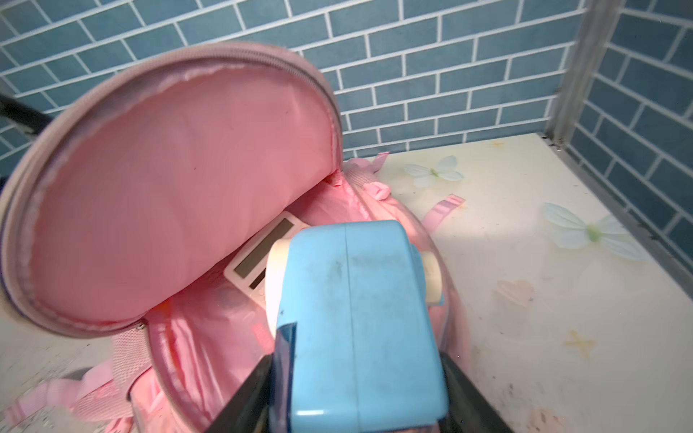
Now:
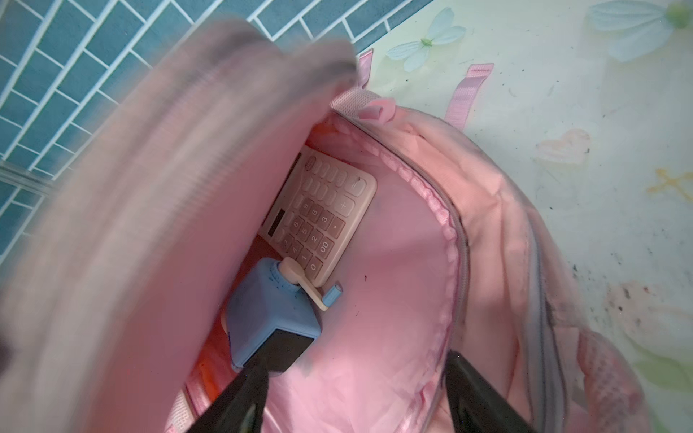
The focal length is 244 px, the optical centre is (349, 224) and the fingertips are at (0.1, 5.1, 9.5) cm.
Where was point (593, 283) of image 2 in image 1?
[522, 403]
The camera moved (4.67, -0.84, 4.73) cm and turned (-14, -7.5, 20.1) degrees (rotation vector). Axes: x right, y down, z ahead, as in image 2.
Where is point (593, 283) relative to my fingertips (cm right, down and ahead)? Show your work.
In image 1: (522, 403)
Lens distortion: small, but non-square pixels can throw off triangulation
Depth ~ 16.8 cm
Right of the camera ~ 16.9 cm
Down from the camera ~ 3.8 cm
From the fingertips = (right, down, depth) - fingertips = (16.9, 3.8, 16.8) - (0.1, 5.1, 9.5) = (16.8, -1.3, 7.3) cm
Would closing now pinch that exact spot? no
